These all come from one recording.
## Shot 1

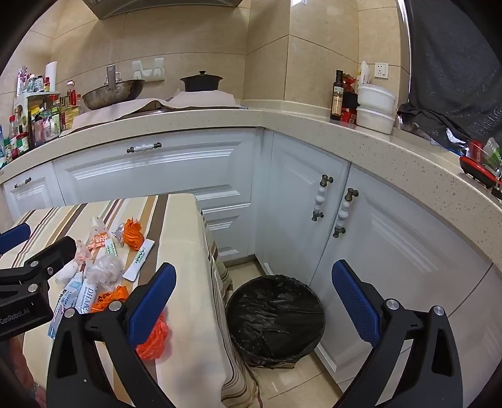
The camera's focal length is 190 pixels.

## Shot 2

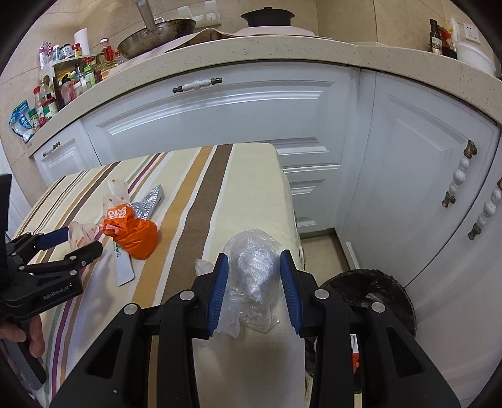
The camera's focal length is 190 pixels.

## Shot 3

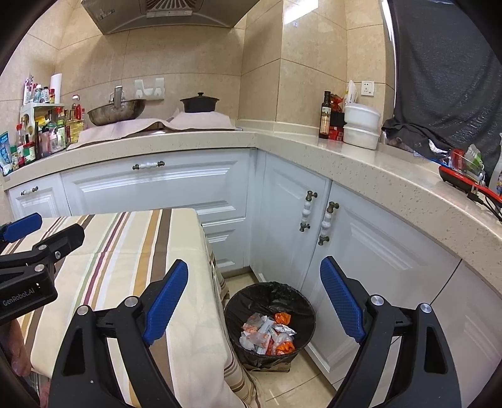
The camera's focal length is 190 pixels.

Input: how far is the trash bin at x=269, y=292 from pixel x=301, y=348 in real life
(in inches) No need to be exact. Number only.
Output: 9
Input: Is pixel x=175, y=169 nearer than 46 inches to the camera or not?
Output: Yep.
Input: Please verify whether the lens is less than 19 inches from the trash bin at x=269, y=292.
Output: Nope.
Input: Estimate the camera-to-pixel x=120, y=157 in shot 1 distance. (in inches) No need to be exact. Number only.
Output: 20
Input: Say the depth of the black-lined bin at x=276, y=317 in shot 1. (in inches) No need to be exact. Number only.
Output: 20
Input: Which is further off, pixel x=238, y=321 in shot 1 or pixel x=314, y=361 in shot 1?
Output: pixel x=314, y=361 in shot 1
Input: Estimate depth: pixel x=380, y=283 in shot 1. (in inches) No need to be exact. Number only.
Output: 12
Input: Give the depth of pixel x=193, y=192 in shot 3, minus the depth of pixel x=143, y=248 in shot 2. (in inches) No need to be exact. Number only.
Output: 22
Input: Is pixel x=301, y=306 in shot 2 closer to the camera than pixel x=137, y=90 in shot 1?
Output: Yep.
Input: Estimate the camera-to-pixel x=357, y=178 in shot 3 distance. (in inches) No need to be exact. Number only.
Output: 13
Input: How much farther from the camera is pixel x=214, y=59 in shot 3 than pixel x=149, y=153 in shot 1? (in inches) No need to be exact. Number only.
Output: 15
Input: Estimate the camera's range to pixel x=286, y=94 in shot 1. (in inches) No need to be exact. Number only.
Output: 27
